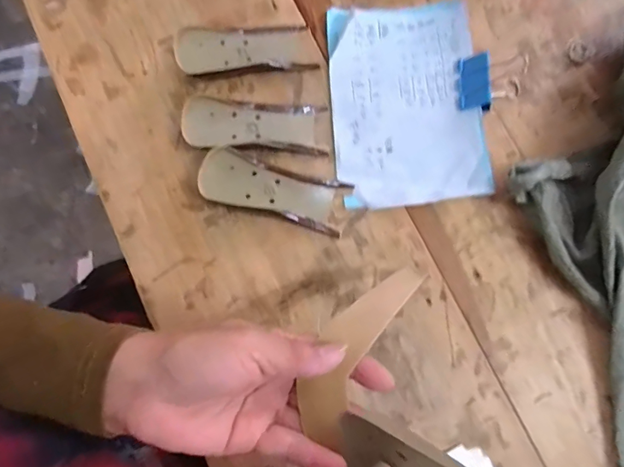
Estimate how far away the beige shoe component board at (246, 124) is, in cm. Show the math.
Edge pixels: (181, 121), (329, 127)
Real span ≈ 12.9 cm
Span in the image = √((329 - 181)² + (127 - 121)²) = 148 px
Focal length ≈ 420 px
Depth = focal length × real span / span in the image = 420 × 12.9 / 148 = 36.6 cm
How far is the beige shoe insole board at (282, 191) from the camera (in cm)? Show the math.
Edge pixels: (198, 171), (350, 215)
Real span ≈ 13.3 cm
Span in the image = √((350 - 198)² + (215 - 171)²) = 158 px
Depth = focal length × real span / span in the image = 420 × 13.3 / 158 = 35.4 cm
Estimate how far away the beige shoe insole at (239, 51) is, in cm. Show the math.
Edge pixels: (173, 51), (320, 51)
Real span ≈ 13.2 cm
Span in the image = 320 - 173 = 147 px
Depth = focal length × real span / span in the image = 420 × 13.2 / 147 = 37.7 cm
